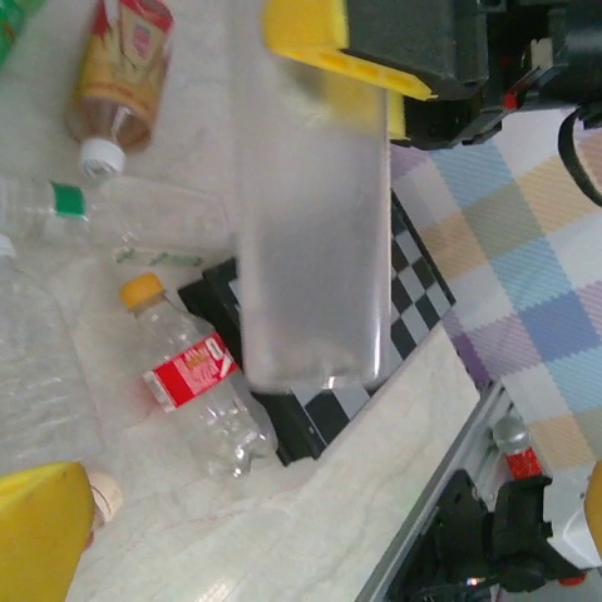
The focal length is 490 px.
Between the claim that the green cap at pixel (68, 201) is further left than the red label at pixel (197, 376) and the claim that the red label at pixel (197, 376) is further left than the green cap at pixel (68, 201), which is correct, the first claim or the second claim?
the first claim

If y coordinates were measured upward from the bottom edge of the photo, which of the green cap at pixel (68, 201) or the red label at pixel (197, 376) would have the larger y?
the green cap

If the green cap at pixel (68, 201) rolls and bumps the red label at pixel (197, 376), does the red label at pixel (197, 376) get pushed left or right as the camera sees it?
right

Treating the image as a 2D array with row 0 at the bottom, is the green cap at pixel (68, 201) in a lower-numbered row than the red label at pixel (197, 376)?
no

